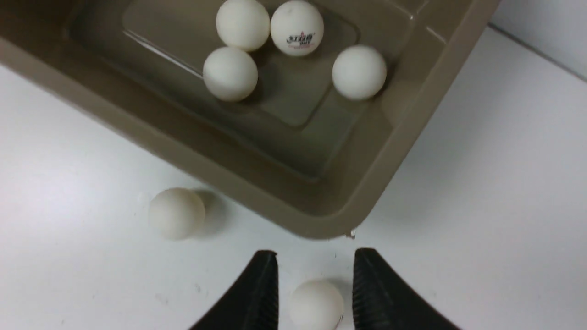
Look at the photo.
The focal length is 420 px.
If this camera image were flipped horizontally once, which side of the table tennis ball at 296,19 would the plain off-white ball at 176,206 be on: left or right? right
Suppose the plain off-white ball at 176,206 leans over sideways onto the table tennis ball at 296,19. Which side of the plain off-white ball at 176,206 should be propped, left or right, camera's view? right
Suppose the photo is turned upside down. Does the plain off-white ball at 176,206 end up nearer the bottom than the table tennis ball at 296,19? no
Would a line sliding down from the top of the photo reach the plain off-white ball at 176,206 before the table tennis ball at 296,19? no
